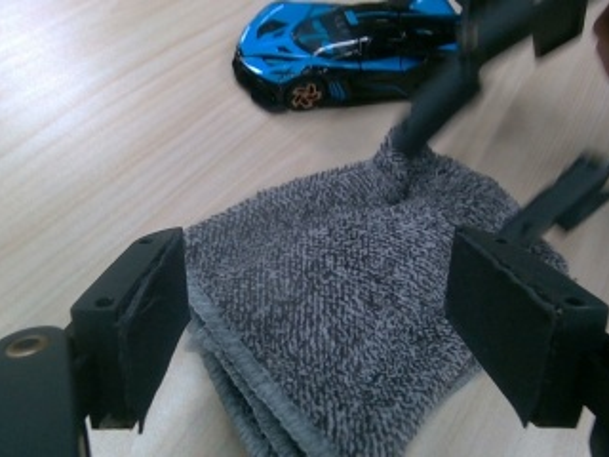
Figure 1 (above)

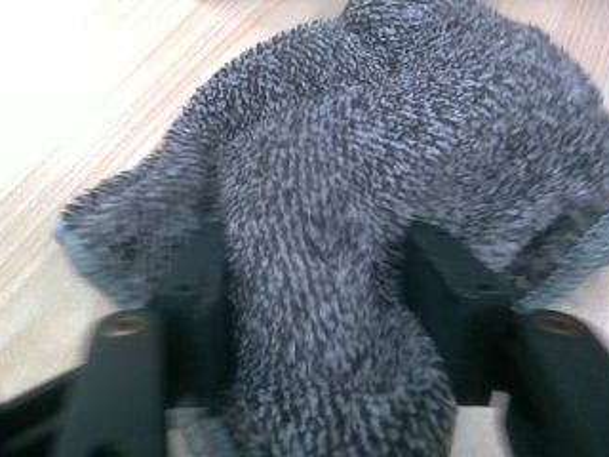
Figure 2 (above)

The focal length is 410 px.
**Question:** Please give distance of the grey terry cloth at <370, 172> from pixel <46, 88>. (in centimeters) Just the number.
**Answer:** 11.7

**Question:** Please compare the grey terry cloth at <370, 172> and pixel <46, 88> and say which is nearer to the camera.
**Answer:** grey terry cloth at <370, 172>

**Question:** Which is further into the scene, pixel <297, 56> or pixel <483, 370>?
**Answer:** pixel <297, 56>

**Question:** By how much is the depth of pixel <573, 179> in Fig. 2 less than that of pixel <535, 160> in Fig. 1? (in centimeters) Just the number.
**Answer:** 13.3

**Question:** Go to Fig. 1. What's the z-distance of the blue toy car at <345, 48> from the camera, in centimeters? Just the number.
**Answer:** 22.5

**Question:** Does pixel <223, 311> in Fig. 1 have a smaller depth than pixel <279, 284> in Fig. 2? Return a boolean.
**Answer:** False

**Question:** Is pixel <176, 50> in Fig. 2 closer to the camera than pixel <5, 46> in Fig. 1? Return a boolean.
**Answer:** True

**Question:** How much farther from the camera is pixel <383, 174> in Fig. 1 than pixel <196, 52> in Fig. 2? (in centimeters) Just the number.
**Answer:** 4.5

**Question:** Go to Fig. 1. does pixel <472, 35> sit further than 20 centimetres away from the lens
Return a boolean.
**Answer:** False

